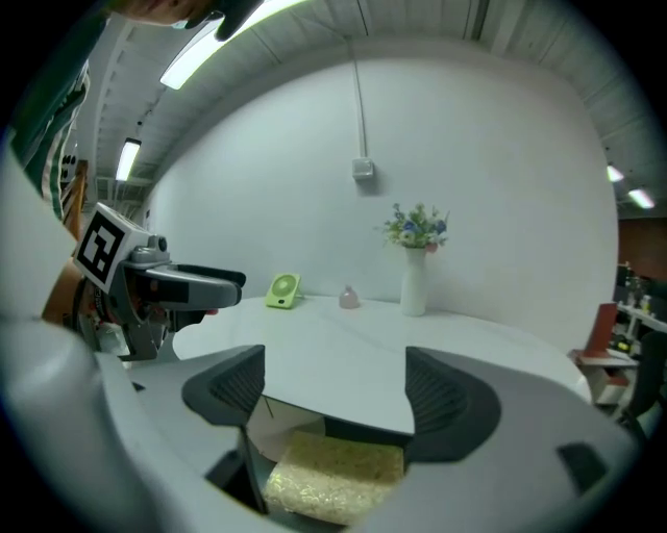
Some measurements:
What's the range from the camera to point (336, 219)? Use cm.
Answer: About 69.5 centimetres.
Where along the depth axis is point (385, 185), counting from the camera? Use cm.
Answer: About 60.7 centimetres.
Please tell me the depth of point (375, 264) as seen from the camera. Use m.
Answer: About 0.668 metres.
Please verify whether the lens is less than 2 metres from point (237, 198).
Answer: Yes.
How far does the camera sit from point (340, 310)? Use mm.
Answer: About 585 millimetres.
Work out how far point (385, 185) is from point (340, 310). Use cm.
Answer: About 54.7 centimetres.
